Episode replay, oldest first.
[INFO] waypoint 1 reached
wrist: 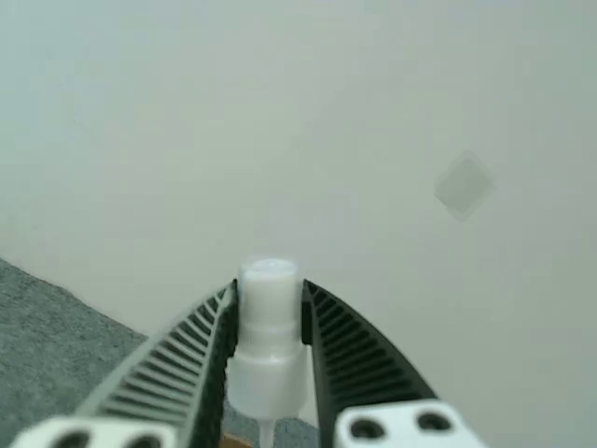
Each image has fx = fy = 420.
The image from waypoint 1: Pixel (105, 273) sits 47.9 cm from the camera.
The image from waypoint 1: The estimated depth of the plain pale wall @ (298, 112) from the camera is 44.8 cm.
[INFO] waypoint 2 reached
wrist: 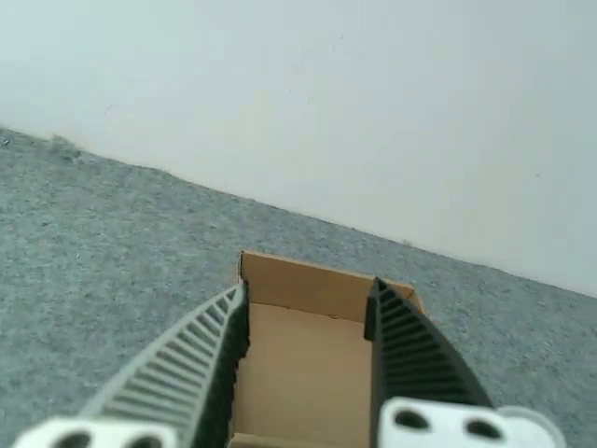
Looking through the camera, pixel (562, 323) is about 49.3 cm away.
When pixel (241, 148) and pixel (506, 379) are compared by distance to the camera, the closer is pixel (506, 379).
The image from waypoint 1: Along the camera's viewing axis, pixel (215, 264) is 48.9 cm out.
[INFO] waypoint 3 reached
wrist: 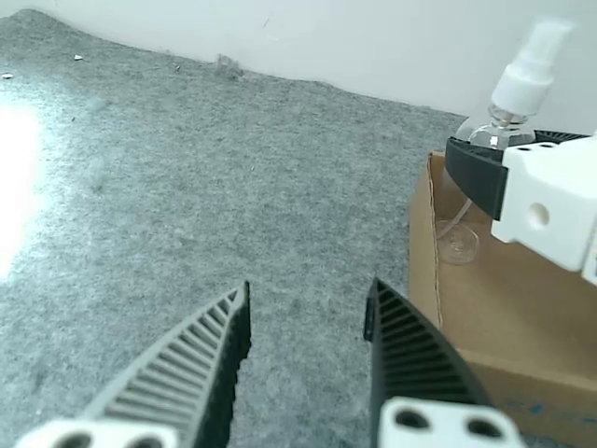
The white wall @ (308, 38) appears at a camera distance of 41.0 cm.
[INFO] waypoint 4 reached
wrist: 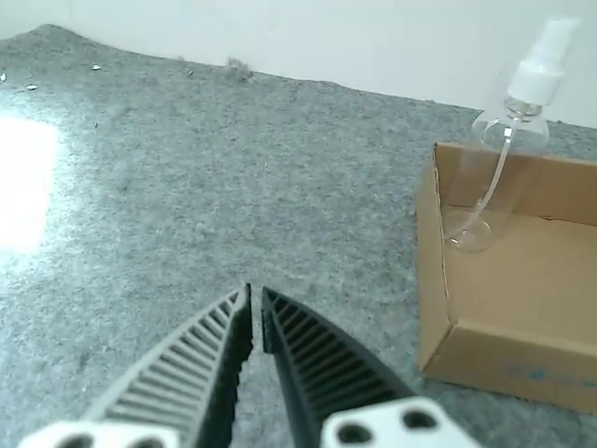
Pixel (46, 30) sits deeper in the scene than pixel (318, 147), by 11.3 cm.
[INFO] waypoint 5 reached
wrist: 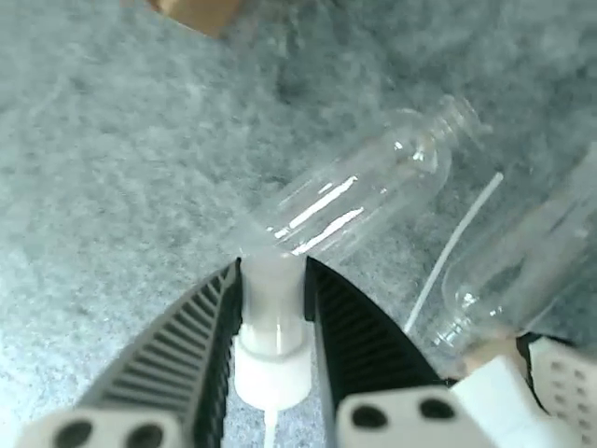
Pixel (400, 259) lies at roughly 21.2 cm from the camera.
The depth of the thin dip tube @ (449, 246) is 20.6 cm.
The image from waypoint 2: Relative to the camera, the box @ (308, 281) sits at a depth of 34.8 cm.
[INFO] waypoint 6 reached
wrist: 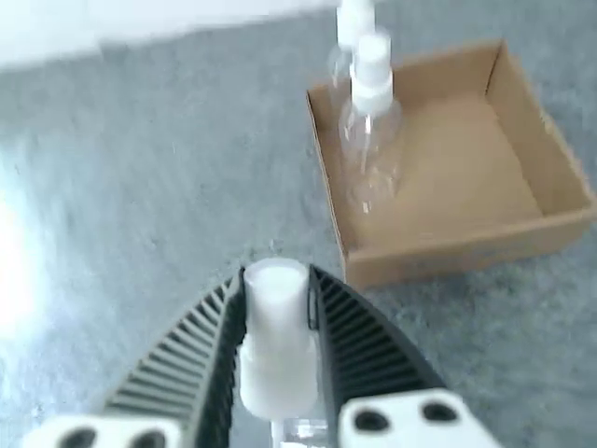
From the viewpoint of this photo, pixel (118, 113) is 41.7 cm away.
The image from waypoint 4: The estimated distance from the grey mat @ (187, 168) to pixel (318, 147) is 11.5 cm.
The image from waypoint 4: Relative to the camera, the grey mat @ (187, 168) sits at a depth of 34.2 cm.
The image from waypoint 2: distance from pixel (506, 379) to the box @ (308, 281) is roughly 21.0 cm
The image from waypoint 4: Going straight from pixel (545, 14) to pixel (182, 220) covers 35.0 cm.
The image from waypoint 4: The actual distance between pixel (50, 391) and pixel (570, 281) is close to 31.3 cm.
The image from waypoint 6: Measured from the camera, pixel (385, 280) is 29.2 cm away.
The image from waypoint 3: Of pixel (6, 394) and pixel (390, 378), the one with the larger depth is pixel (6, 394).
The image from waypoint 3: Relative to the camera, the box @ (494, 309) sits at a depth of 25.4 cm.
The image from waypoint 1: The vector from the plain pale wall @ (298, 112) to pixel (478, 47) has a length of 20.6 cm.
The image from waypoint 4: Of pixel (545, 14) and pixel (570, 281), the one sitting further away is pixel (545, 14).
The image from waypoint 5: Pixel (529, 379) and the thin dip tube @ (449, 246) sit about 7.5 cm from each other.
